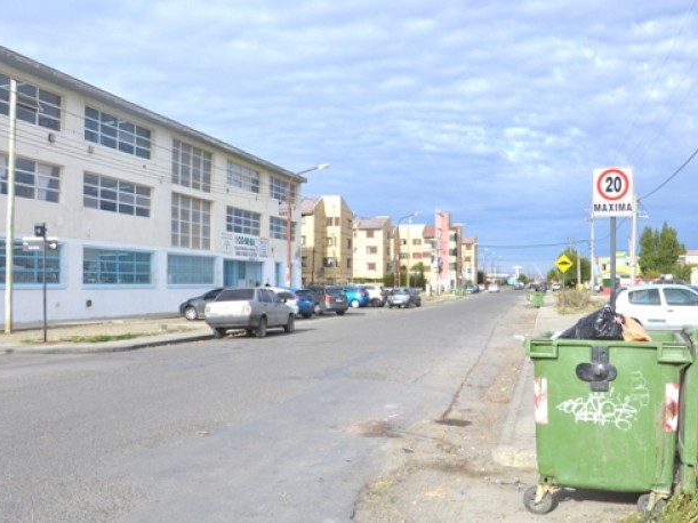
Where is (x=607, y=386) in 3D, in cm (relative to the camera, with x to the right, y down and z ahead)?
(176, 86, 495)

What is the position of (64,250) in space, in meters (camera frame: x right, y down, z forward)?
(-11.81, -0.45, 31.30)

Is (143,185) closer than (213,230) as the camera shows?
Yes

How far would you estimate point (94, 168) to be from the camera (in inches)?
1321

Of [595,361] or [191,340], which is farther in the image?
[191,340]

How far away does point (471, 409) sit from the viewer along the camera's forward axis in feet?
33.3

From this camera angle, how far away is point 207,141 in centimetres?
4333

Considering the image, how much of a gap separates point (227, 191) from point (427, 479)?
42.1 metres

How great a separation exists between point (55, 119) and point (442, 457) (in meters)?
28.6

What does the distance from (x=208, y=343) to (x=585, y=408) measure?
1742 cm

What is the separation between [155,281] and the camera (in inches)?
1510

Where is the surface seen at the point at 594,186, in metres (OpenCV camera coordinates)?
(3.27, -1.00, 9.66)

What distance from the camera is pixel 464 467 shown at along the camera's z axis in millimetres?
6782

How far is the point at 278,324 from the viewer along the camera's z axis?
2423 centimetres

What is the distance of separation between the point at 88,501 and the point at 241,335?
63.5 feet

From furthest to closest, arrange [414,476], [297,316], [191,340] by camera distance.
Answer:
1. [297,316]
2. [191,340]
3. [414,476]

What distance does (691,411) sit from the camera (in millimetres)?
4843

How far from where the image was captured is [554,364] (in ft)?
16.8

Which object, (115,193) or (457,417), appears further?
(115,193)

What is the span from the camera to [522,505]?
18.1 ft

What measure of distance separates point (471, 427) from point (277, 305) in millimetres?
15999

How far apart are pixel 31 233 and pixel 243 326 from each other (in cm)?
1197

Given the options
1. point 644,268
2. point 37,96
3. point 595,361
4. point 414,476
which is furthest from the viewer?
point 644,268
